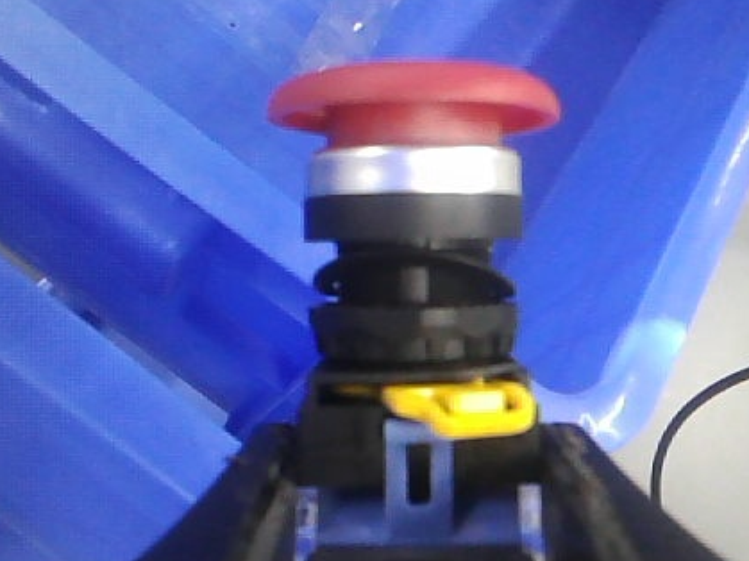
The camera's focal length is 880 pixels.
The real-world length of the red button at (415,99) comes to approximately 3.7 centimetres.
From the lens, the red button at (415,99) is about 10.7 centimetres away.
